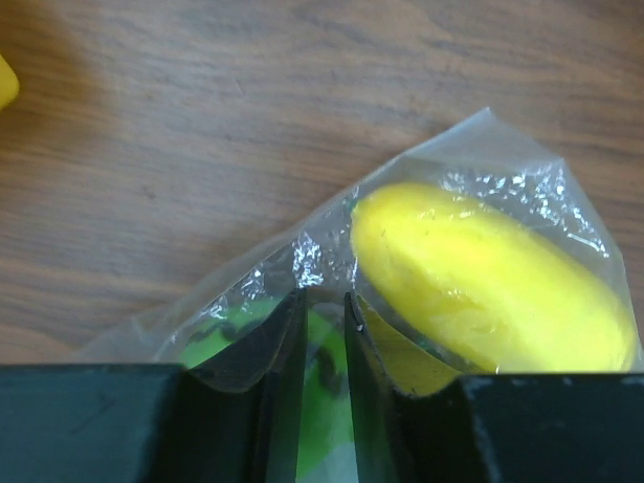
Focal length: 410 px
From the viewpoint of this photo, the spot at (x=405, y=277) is 14.7 cm away.
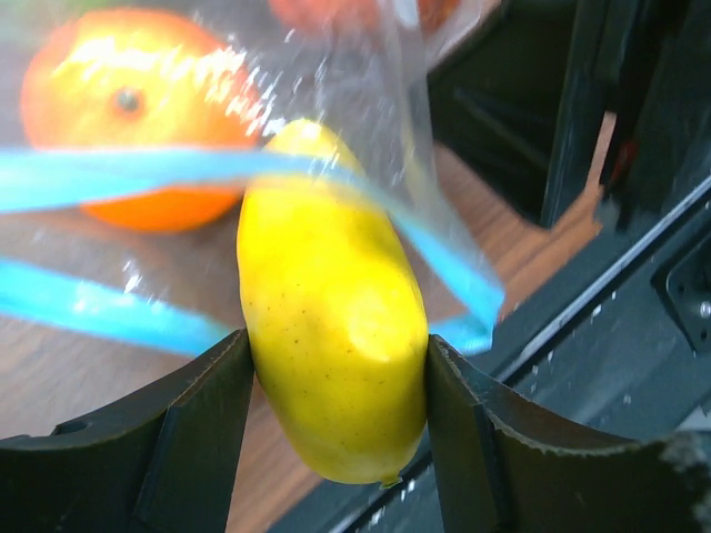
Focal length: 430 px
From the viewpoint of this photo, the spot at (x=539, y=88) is 11.9 cm away.
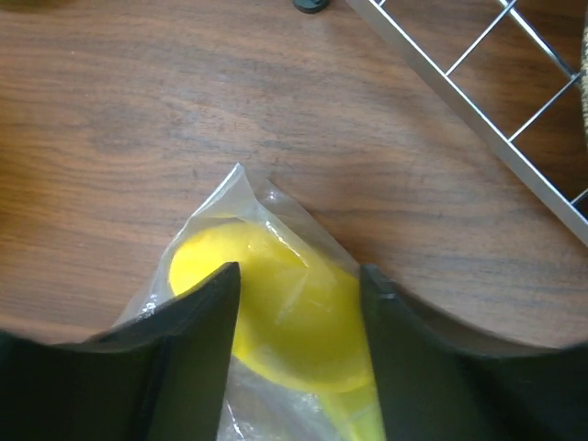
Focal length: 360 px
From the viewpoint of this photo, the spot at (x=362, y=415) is 15.3 cm away.
